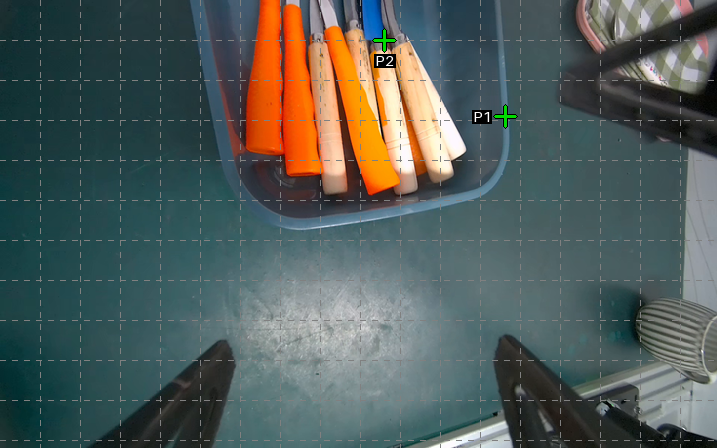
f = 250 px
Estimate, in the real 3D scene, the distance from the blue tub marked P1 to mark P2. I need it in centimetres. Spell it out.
thirteen centimetres
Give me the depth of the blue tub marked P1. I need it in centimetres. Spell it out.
twenty-three centimetres
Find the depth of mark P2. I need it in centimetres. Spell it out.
twenty-four centimetres
